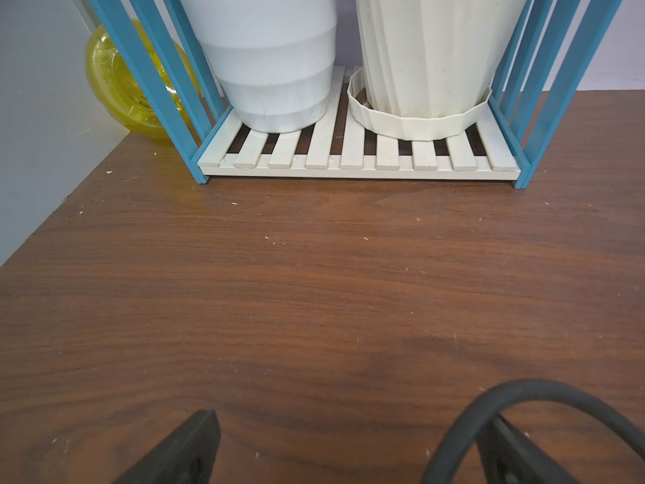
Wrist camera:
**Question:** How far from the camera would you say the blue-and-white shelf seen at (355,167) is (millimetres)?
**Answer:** 251 mm or so.

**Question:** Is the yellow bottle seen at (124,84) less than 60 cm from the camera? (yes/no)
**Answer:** Yes.

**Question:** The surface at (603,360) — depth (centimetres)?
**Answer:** About 14.1 cm from the camera.

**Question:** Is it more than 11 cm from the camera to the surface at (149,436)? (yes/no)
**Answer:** Yes.

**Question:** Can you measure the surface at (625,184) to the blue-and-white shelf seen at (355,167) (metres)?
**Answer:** About 0.244 m.

